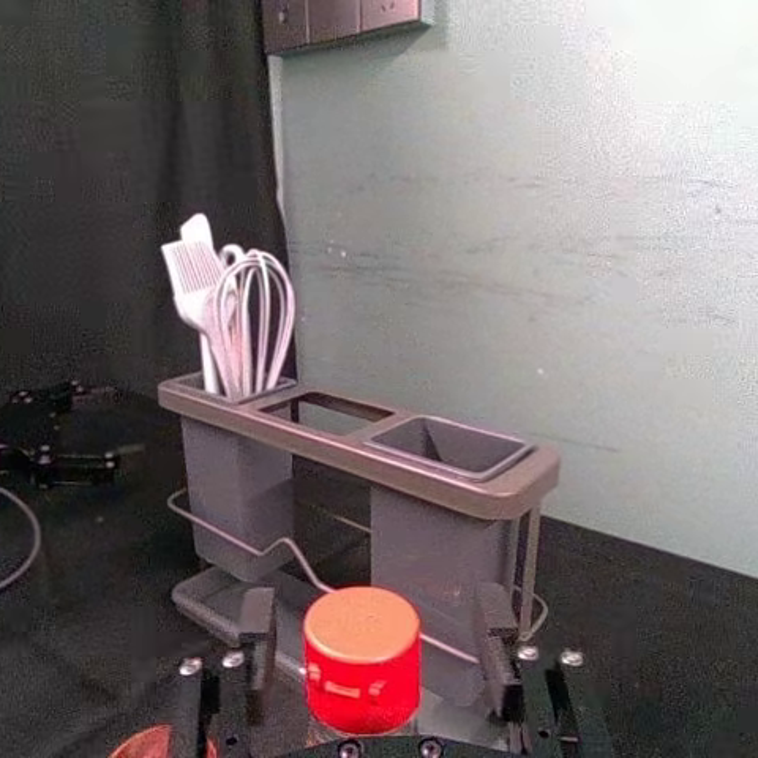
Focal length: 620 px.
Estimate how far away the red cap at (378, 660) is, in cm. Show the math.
True span ≈ 2.8 cm
Opposite edges: (305, 660), (420, 660)
Apparent span = 420 - 305 = 115 px
Depth = focal length · true span / apparent span = 620 · 2.8 / 115 = 15.1 cm
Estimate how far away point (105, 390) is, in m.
0.497
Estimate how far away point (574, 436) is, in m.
0.813
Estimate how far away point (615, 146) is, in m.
0.696
